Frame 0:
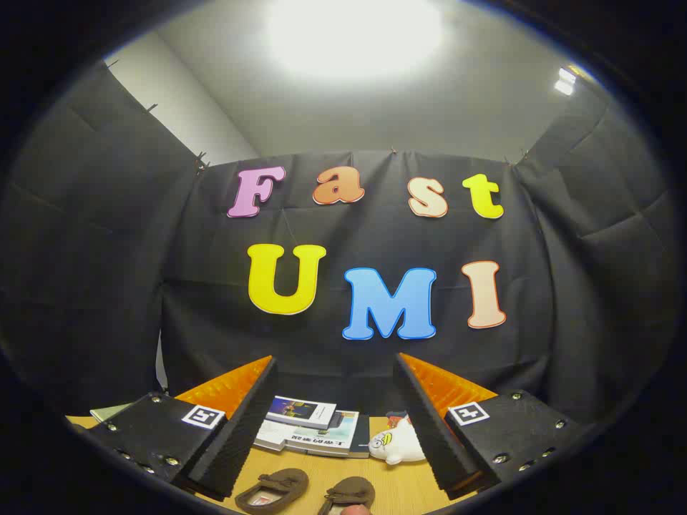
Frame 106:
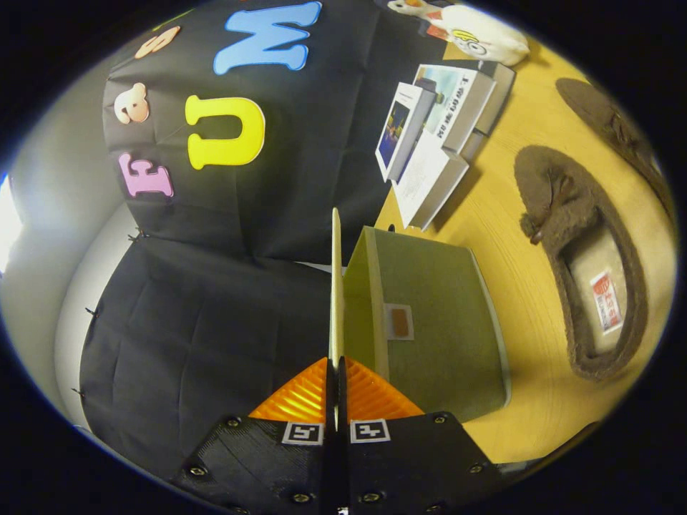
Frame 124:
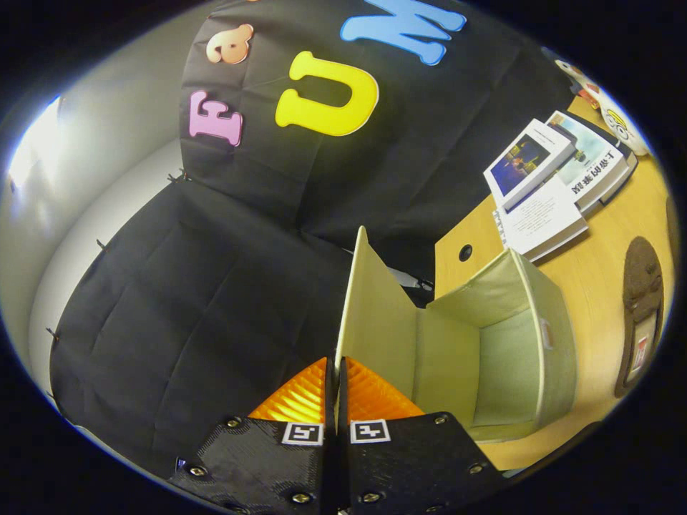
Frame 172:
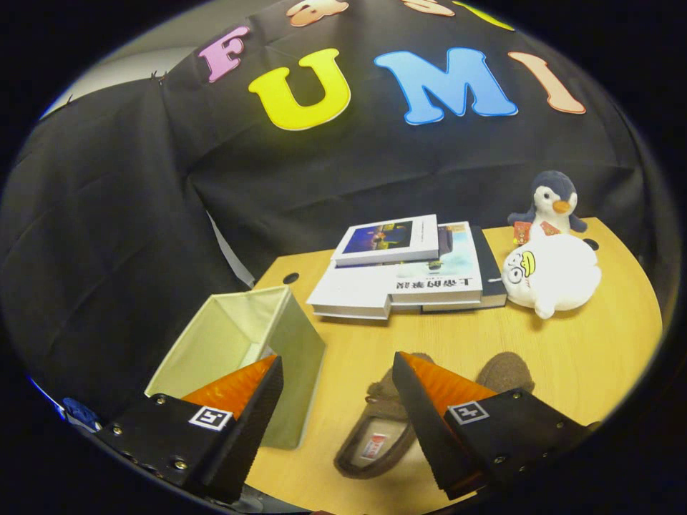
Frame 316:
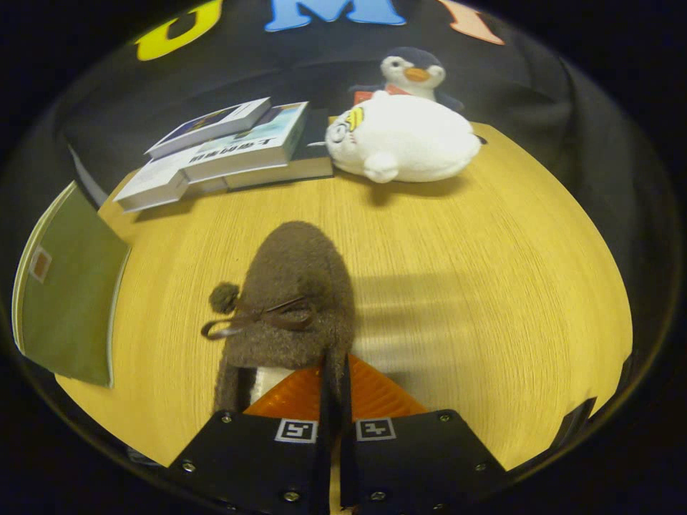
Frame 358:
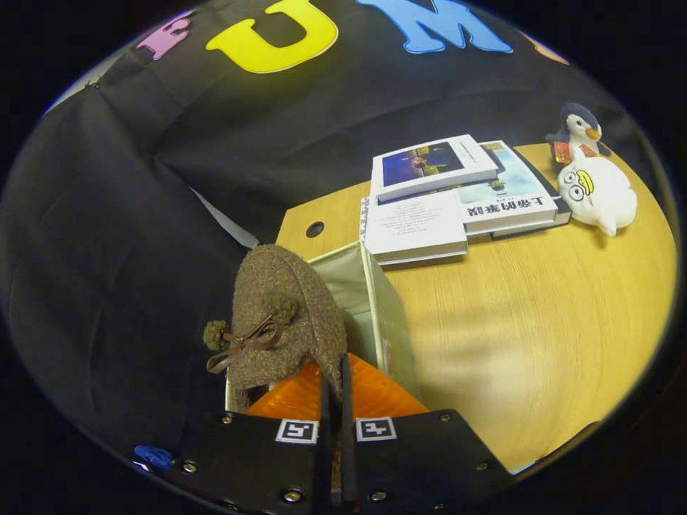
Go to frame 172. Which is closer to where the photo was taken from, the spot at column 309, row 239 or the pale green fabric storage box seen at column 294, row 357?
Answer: The pale green fabric storage box seen at column 294, row 357
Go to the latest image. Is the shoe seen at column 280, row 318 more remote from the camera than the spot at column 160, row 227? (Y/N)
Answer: N
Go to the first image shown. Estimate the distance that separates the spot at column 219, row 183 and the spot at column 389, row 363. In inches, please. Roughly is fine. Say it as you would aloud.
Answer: Fifty-four inches
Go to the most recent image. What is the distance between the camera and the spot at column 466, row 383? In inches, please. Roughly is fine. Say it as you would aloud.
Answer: Nine inches
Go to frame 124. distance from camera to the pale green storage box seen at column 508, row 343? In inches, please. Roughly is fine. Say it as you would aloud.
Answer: Twelve inches
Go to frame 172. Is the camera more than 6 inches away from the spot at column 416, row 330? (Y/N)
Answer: Y
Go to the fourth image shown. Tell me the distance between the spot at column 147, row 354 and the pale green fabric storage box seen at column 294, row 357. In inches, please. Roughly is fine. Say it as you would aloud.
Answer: Twenty-nine inches
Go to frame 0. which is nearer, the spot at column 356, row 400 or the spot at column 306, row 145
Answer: The spot at column 356, row 400
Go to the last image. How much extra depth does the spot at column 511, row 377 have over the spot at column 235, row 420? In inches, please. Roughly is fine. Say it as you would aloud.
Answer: Six inches
